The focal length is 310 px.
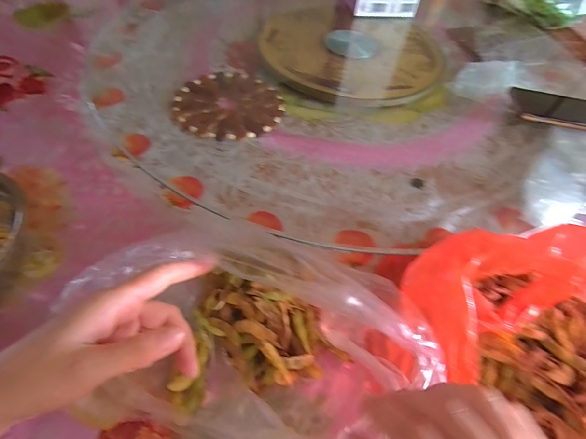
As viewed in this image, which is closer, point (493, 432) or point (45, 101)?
point (493, 432)

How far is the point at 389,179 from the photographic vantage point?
1.295 ft

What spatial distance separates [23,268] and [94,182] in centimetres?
11.7

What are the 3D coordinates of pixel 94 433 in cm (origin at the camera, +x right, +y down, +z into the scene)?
(-15.3, 16.5, 23.6)

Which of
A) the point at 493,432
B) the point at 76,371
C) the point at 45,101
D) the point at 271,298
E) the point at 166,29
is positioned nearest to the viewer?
the point at 493,432

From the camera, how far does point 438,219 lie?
1.204 feet

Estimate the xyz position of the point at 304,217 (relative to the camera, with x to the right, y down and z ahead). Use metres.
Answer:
(0.014, -0.002, 0.358)

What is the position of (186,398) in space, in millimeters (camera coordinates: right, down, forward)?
(-83, 139, 238)

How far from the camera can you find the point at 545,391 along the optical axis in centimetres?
25.3

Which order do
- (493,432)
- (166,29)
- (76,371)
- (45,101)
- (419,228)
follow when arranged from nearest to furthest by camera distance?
1. (493,432)
2. (76,371)
3. (419,228)
4. (45,101)
5. (166,29)

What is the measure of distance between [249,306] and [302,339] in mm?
54

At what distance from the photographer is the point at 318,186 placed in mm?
383

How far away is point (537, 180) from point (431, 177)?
12.6cm

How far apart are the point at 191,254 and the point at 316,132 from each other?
10.90 inches

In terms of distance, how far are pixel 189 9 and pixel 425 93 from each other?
47.1 centimetres

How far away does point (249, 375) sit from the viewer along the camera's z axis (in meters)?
0.248

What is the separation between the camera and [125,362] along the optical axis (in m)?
0.181

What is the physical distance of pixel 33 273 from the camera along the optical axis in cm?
30.9

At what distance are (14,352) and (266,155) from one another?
1.007 feet

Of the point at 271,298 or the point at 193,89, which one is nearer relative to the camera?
the point at 271,298

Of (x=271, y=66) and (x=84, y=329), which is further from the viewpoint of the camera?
(x=271, y=66)

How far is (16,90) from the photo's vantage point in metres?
0.465

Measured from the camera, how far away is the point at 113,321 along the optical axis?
7.70 inches
